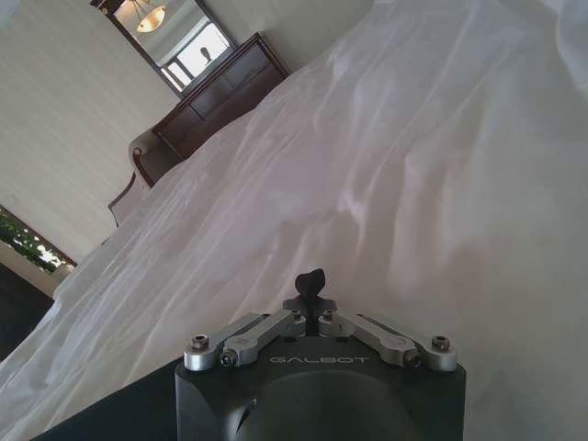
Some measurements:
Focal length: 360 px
Under 6.1 m from the camera, pixel (140,170)?
A. Yes
B. No
A. Yes
pixel (70,236) further than 8.9 m from cam
A. Yes
B. No
B. No
Where along the depth axis is pixel (40,75), counting from the camera?
A. 3.20 m
B. 1.77 m
C. 0.98 m
D. 5.77 m
A. 3.20 m
